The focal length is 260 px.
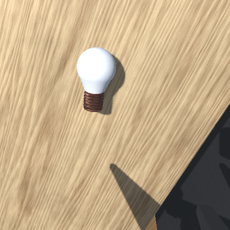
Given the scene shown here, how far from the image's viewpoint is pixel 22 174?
0.279 metres

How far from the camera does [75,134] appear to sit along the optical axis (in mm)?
253

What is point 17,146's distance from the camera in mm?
262

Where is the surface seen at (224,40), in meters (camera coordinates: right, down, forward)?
(0.086, -0.058, 0.208)

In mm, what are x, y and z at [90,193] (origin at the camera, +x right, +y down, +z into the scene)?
(-27, 85, 288)

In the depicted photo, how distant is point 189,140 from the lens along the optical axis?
9.92 inches

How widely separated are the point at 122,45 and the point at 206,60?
0.227 ft

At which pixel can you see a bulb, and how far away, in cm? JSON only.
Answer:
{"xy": [95, 75], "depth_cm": 19.2}

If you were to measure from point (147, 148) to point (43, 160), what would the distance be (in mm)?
107

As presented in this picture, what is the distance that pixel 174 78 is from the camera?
8.80 inches

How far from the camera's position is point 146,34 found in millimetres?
207

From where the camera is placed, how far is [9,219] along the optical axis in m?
0.313

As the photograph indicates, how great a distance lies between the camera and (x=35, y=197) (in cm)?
29.4
